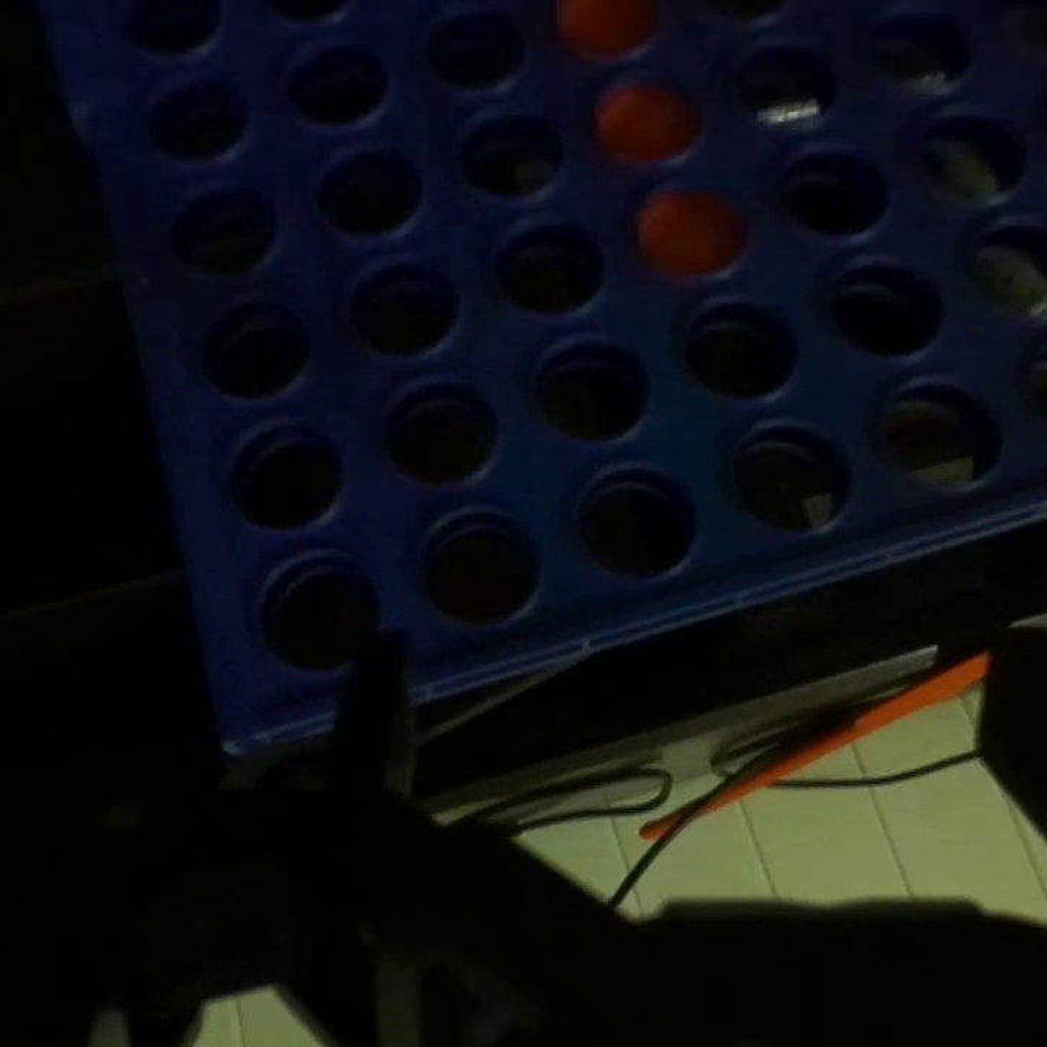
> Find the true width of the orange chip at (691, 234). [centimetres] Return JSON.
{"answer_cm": 2.5}
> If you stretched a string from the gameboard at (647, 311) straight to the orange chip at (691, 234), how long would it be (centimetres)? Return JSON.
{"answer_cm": 2.4}
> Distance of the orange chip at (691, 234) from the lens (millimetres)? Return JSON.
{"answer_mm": 253}
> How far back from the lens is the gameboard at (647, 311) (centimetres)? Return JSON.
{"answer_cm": 24.4}
